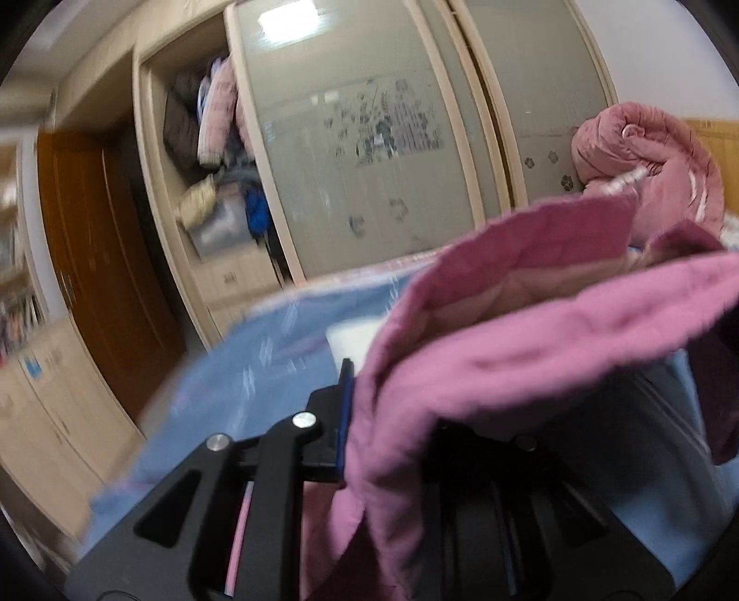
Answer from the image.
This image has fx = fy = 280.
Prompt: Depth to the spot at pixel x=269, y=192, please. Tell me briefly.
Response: Close to 1017 millimetres.

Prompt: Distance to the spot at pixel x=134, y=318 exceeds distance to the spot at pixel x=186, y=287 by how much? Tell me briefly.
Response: 326 millimetres more distance.

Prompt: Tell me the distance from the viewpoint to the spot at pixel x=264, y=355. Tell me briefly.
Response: 576 millimetres.

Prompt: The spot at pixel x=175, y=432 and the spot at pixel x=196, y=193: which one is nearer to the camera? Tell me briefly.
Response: The spot at pixel x=175, y=432.

